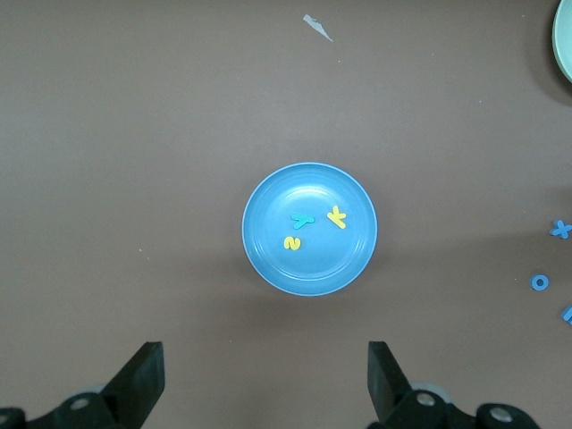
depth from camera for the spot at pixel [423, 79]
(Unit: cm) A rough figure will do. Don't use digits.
Fifty-one centimetres
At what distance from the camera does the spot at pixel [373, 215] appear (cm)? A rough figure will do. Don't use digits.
Fifty centimetres
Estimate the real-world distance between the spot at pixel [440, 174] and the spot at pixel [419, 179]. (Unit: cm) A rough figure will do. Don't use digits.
Three centimetres
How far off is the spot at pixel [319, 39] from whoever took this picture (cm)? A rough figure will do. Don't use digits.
Fifty-one centimetres
